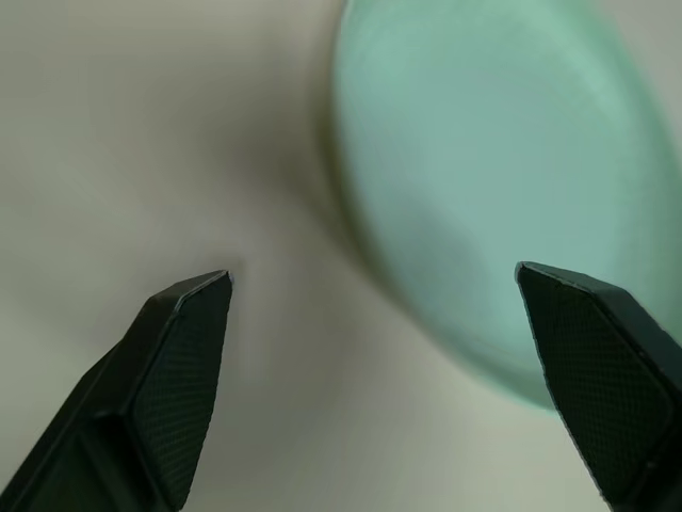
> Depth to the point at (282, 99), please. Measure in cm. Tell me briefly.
The range from the camera to the point at (282, 99) is 13.5 cm.
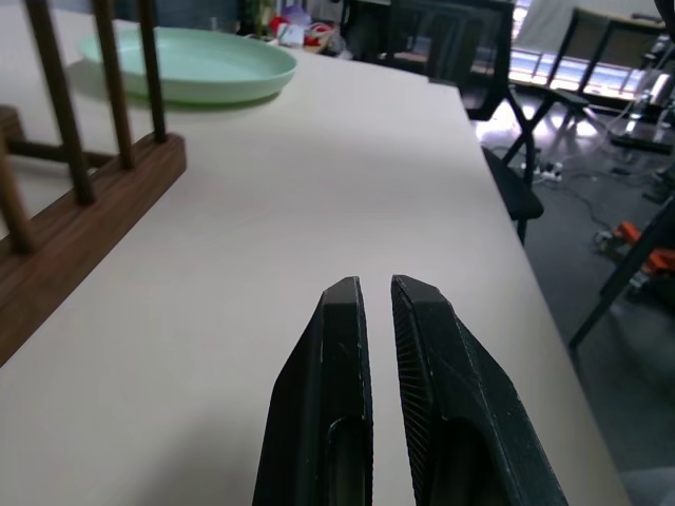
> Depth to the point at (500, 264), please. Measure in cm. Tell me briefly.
The range from the camera to the point at (500, 264) is 23.6 cm.
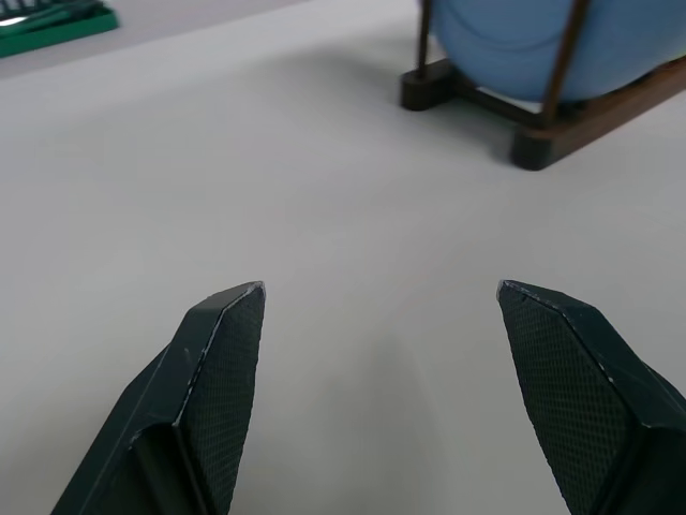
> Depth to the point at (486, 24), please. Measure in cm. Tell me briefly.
The range from the camera to the point at (486, 24) is 23.6 cm.
